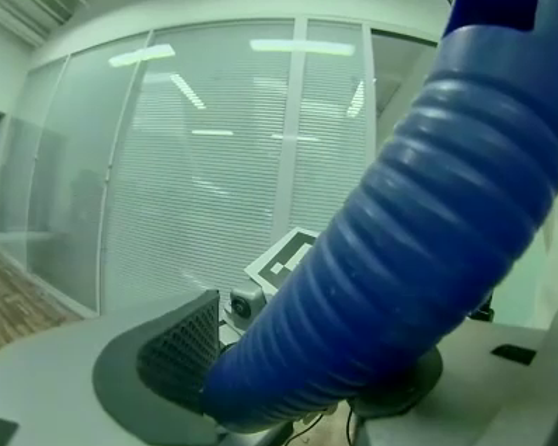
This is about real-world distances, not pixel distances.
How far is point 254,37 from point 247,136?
773 mm

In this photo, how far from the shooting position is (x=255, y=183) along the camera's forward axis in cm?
116.4

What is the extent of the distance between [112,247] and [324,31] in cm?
212.4

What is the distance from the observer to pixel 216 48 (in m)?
1.132

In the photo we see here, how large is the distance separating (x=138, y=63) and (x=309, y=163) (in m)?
1.568

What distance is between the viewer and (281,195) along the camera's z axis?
1144 millimetres

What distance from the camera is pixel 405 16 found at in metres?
0.991

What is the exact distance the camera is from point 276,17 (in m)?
1.066

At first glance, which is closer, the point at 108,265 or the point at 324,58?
the point at 324,58

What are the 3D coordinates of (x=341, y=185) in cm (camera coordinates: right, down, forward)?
(34.5, -19.8, 112.7)

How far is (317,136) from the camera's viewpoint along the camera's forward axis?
3.679 feet

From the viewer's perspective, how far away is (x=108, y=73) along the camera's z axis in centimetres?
119.2

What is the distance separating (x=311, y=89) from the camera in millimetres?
1105

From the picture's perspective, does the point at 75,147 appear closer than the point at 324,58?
No

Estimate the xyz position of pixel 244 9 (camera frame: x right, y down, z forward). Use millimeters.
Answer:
(-241, -1583, 1077)

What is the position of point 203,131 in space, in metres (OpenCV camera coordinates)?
(-0.465, -0.561, 1.171)

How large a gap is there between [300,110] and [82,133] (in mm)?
1775

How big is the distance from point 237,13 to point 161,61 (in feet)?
2.270

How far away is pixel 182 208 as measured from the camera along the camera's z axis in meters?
1.203

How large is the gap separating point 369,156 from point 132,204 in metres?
1.520
